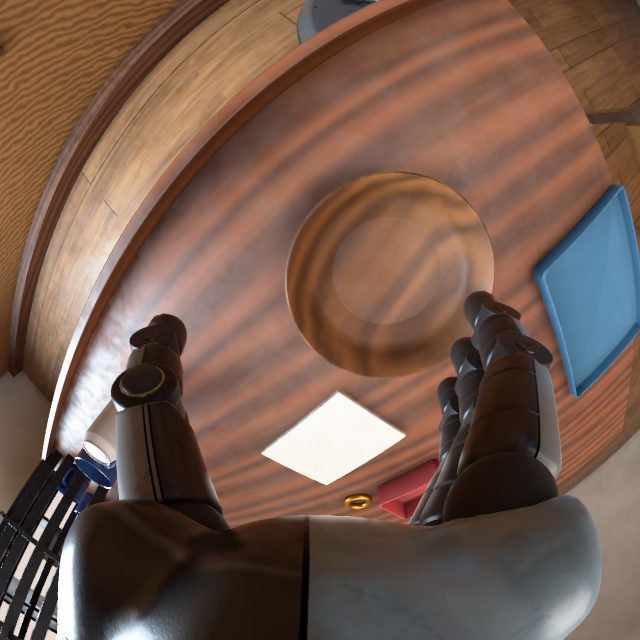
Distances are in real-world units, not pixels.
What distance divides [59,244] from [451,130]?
1.813 meters

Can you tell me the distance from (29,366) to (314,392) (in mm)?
2741

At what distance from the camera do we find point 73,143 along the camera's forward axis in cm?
72.9

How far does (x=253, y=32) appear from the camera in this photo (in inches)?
26.91

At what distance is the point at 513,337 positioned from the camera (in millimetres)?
87

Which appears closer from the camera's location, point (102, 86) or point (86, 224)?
point (102, 86)

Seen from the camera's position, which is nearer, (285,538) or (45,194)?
(285,538)

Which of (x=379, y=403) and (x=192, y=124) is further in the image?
(x=192, y=124)

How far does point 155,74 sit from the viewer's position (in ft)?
2.412

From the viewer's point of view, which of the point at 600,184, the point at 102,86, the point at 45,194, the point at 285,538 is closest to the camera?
the point at 285,538

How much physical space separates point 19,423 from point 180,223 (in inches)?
107.26

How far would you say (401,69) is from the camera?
19.2 centimetres

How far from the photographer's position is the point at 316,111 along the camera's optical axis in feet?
0.711

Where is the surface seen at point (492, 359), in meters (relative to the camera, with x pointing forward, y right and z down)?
(0.088, 0.062, 0.014)

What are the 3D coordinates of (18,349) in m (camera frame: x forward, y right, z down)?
(1.291, -2.384, 0.233)

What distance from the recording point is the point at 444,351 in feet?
0.902

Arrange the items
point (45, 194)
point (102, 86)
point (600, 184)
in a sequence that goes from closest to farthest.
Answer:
point (600, 184) → point (102, 86) → point (45, 194)

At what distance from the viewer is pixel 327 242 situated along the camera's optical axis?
26.1 centimetres

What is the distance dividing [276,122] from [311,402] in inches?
13.09

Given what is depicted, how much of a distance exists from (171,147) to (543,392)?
4.287 ft

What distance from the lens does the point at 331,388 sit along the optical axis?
35.3 centimetres

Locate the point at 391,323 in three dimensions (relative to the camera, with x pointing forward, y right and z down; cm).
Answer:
(30.4, 7.9, 0.4)

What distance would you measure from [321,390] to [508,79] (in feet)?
1.477
